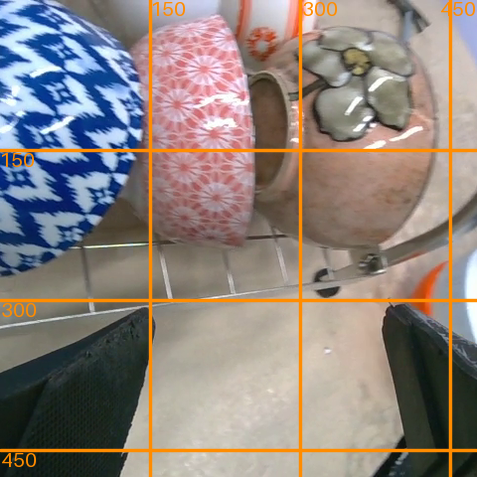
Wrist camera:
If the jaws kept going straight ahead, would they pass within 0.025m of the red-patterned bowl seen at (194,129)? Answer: no
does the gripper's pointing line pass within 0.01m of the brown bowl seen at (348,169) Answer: no
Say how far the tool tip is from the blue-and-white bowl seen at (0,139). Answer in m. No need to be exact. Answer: 0.10
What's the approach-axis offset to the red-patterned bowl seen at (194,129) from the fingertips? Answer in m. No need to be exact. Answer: 0.06
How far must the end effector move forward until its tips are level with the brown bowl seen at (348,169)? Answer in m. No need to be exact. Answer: 0.08
